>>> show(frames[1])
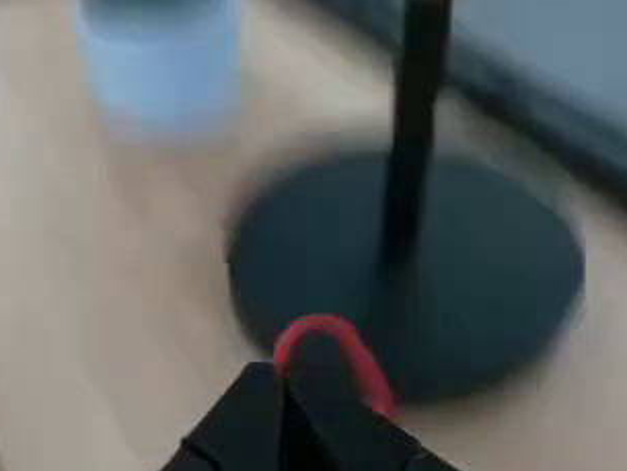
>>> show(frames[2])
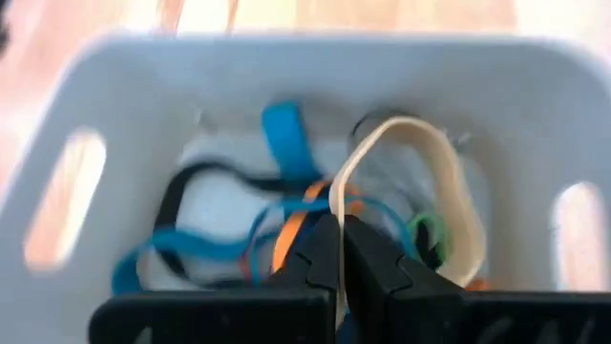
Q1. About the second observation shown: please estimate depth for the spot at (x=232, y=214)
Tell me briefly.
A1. Somewhere near 0.174 metres.

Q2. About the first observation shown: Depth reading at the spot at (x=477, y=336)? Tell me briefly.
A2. Roughly 0.258 metres from the viewpoint.

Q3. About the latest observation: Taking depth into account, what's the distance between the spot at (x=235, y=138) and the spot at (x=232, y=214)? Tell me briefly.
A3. It comes to 0.046 metres.

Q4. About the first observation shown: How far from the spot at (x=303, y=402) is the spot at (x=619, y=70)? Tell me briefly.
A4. Roughly 2.030 metres.

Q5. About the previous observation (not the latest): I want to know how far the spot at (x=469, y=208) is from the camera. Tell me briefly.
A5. Depth: 0.303 metres.

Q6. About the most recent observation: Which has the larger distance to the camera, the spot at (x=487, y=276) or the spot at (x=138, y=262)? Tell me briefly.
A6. Probably the spot at (x=138, y=262).

